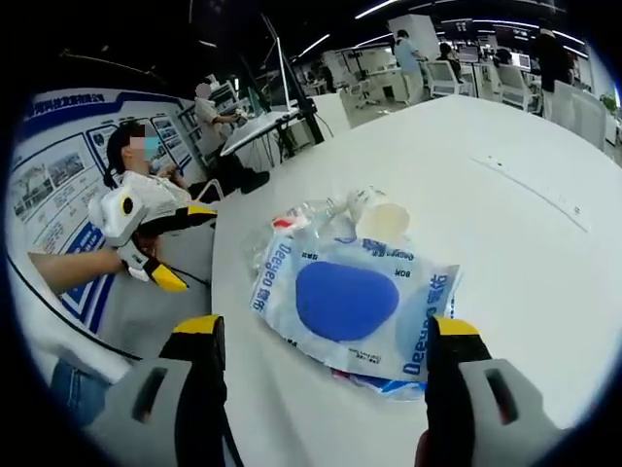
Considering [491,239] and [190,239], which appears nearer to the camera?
[491,239]

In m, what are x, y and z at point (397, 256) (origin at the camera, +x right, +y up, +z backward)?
(0.072, -0.027, -0.185)

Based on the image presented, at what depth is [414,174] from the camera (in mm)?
355

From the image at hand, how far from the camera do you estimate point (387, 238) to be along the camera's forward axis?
0.868 ft

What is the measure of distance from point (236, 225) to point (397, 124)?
571 millimetres

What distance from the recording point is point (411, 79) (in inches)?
99.69

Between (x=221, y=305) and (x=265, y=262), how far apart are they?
0.453ft

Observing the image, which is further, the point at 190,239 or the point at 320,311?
the point at 190,239

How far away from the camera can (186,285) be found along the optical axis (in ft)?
0.633

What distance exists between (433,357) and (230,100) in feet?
16.708

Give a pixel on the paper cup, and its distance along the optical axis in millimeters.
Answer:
(382,220), 241 millimeters

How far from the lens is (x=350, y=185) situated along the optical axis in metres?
0.403

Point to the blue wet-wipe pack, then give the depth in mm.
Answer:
[352, 304], 178 mm

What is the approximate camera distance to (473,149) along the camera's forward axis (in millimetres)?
344

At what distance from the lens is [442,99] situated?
2.223ft

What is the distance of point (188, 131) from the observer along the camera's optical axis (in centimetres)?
357.5

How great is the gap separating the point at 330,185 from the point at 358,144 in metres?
0.203

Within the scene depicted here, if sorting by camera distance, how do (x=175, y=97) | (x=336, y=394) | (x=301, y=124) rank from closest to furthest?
(x=336, y=394) → (x=301, y=124) → (x=175, y=97)

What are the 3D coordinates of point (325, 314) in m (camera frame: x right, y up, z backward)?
(0.004, -0.083, -0.184)
